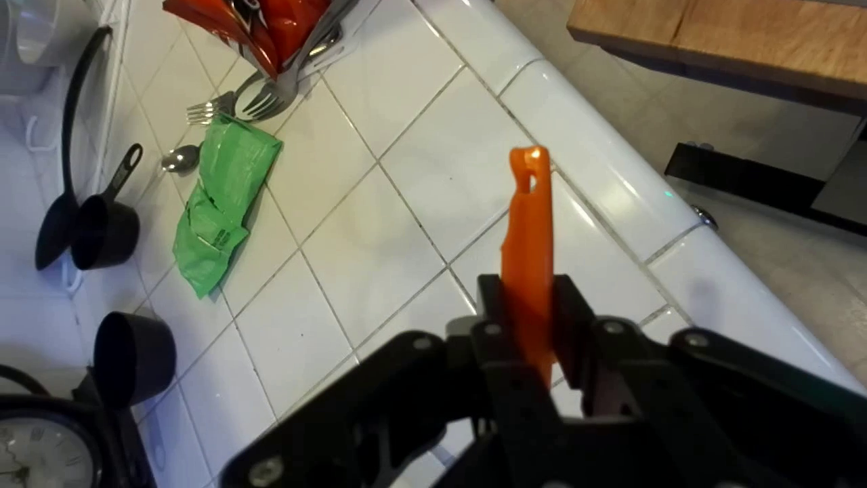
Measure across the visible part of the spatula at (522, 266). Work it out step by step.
True size ≈ 1.6 cm
Opposite edges: (501, 267), (552, 266)
Size in pixels = √((552 − 501)² + (267 − 266)²) = 51 px
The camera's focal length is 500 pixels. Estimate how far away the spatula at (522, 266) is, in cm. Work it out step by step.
Depth = focal length × true size ÷ size in pixels = 500 × 1.6 ÷ 51 = 15.7 cm
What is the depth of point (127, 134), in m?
0.635
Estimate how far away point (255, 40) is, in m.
0.424
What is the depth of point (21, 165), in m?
0.743
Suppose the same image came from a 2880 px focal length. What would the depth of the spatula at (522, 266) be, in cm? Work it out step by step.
Depth = focal length × true size ÷ size in pixels = 2880 × 1.6 ÷ 51 = 90.4 cm
